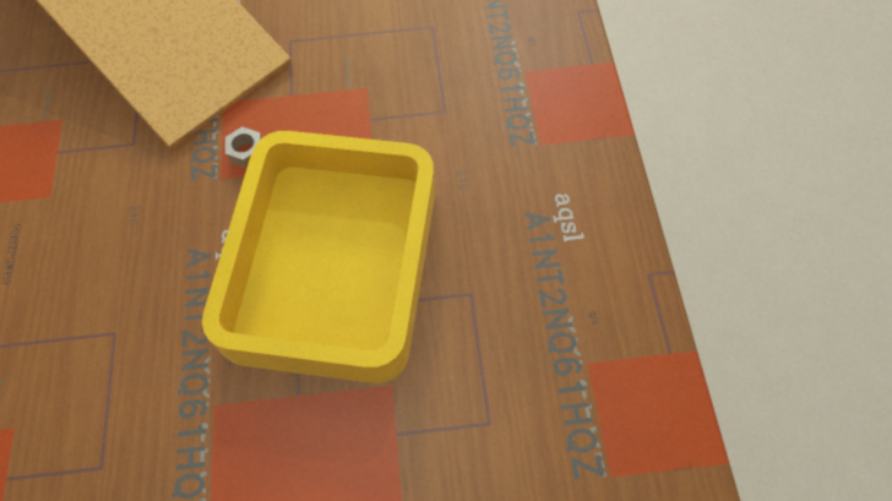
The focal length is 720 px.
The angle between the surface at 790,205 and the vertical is 90°.
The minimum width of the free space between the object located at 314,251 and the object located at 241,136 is 0.7 cm.
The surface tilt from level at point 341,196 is 0°.
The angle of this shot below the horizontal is 64°.
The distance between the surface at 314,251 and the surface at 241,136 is 8.5 cm.
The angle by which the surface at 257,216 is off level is 90°.
